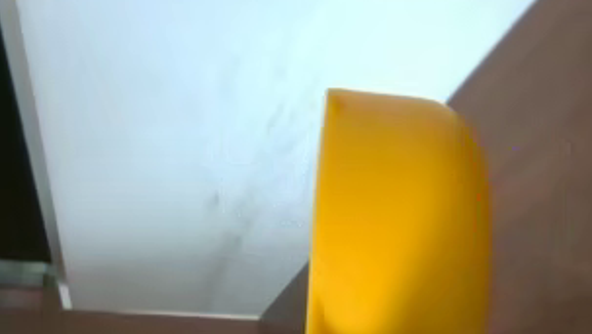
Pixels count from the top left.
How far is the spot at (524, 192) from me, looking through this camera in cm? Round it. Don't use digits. Forty-four centimetres.
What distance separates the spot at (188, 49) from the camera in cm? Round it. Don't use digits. Fifty-three centimetres.
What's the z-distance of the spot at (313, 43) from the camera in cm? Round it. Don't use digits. Fifty-two centimetres.
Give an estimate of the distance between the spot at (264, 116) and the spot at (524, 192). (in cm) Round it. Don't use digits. Twenty-six centimetres.
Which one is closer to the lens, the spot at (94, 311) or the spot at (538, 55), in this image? The spot at (538, 55).
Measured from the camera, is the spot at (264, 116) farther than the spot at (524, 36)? Yes.
